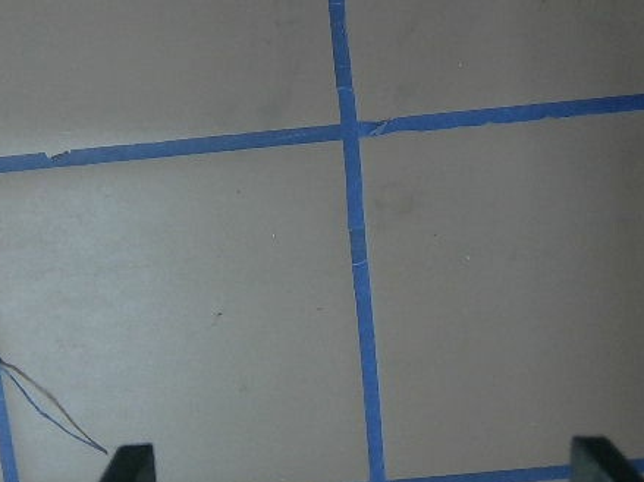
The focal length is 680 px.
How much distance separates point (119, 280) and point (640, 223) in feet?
1.098

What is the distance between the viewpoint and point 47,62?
41.3 cm

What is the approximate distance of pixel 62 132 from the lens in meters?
0.421

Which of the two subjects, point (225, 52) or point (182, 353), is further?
point (182, 353)

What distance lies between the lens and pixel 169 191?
429 mm

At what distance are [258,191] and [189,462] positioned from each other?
0.623ft

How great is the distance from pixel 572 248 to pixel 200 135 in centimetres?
24.7

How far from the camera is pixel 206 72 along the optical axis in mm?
415

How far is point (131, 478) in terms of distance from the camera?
0.130m

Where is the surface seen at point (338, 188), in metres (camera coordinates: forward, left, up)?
(0.430, -0.010, 0.033)

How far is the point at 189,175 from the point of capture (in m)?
0.427

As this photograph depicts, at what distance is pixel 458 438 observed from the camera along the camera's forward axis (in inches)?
18.24

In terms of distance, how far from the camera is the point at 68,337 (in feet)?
1.465

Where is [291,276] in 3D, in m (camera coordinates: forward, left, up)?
(0.441, 0.020, -0.023)

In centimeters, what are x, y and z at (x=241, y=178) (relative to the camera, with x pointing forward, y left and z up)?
(42.8, 5.1, 4.0)

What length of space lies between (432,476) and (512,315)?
4.84 inches

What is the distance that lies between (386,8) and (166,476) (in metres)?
0.338

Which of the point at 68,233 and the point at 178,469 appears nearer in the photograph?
the point at 68,233

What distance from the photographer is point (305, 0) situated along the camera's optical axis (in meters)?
0.408

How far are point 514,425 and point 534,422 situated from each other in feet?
0.045

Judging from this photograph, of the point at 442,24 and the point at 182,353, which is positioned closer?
the point at 442,24
